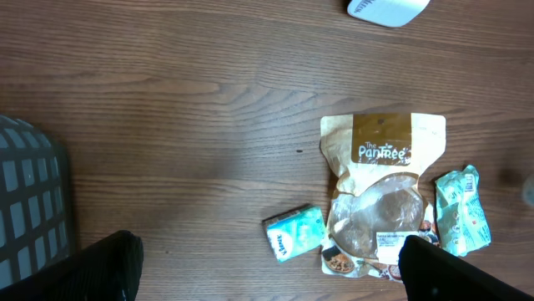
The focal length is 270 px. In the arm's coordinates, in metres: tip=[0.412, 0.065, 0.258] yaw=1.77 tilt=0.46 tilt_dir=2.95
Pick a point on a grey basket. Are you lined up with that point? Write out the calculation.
Grey basket: pixel (36, 208)
Where the gripper would land: (230, 170)
Offset right in the image: about -0.174 m
Offset up in the image: about -0.024 m
Image right, in the arm's axes = (cos(yaw), sin(yaw)) = (cos(1.77), sin(1.77)) = (-0.198, 0.980)
Image up, in the arm's axes = (-sin(yaw), cos(yaw)) = (-0.980, -0.198)
Move = offset right * image right + offset up * image up = -0.174 * (-0.198, 0.980) + (-0.024) * (-0.980, -0.198) = (0.058, -0.166) m
Goal = tip + move = (0.412, 0.065) + (0.058, -0.166) = (0.470, -0.101) m
Length of the move = sqrt(0.058^2 + (-0.166)^2) = 0.176 m
Lined up (within 0.02 m)? 0.176 >= 0.02, so no
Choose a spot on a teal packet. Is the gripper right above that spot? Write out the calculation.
Teal packet: pixel (462, 224)
Where the gripper would land: (230, 170)
Offset right in the image: about 0.333 m
Offset up in the image: about -0.078 m
Image right, in the arm's axes = (cos(yaw), sin(yaw)) = (cos(1.77), sin(1.77)) = (-0.198, 0.980)
Image up, in the arm's axes = (-sin(yaw), cos(yaw)) = (-0.980, -0.198)
Move = offset right * image right + offset up * image up = 0.333 * (-0.198, 0.980) + (-0.078) * (-0.980, -0.198) = (0.011, 0.342) m
Goal = tip + move = (0.412, 0.065) + (0.011, 0.342) = (0.423, 0.407) m
Length of the move = sqrt(0.011^2 + 0.342^2) = 0.342 m
Lined up (within 0.02 m)? 0.342 >= 0.02, so no
